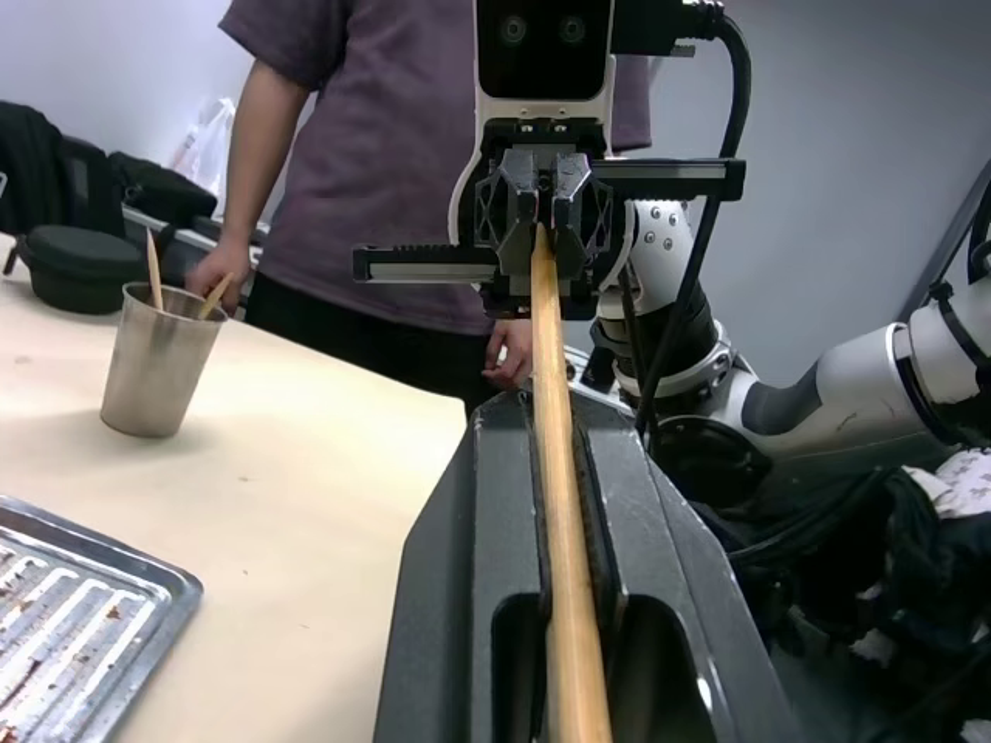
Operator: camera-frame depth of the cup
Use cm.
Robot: 38.7 cm
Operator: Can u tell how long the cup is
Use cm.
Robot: 10.2 cm
